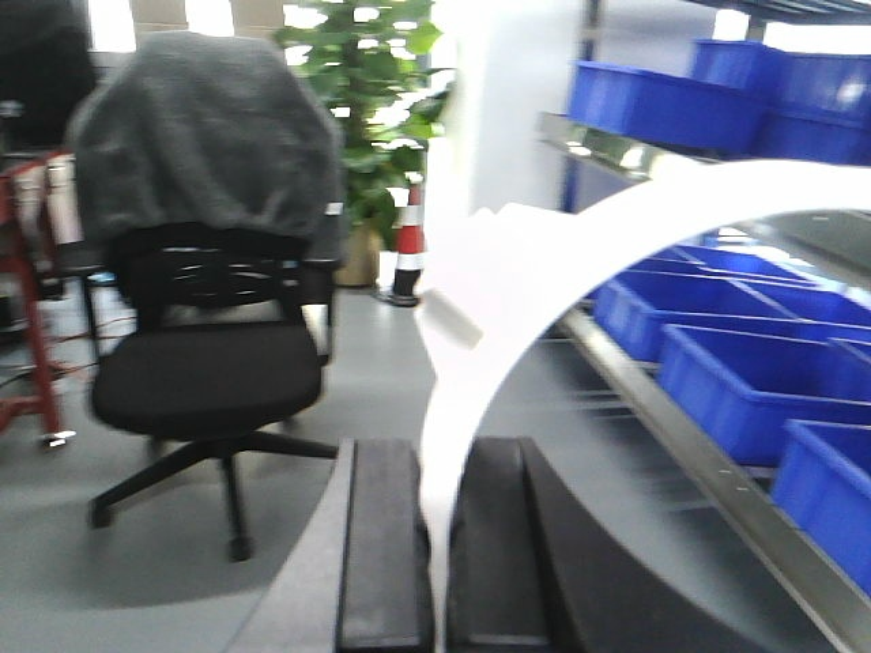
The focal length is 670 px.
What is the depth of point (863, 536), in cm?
74.6
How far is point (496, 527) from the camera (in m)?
0.086
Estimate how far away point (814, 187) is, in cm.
9.2
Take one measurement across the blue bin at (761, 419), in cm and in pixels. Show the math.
Actual size ≈ 29.9 cm
Opposite edges: (757, 464), (770, 337)
Apparent size = √((770 - 757)² + (464 - 337)²) = 128 px
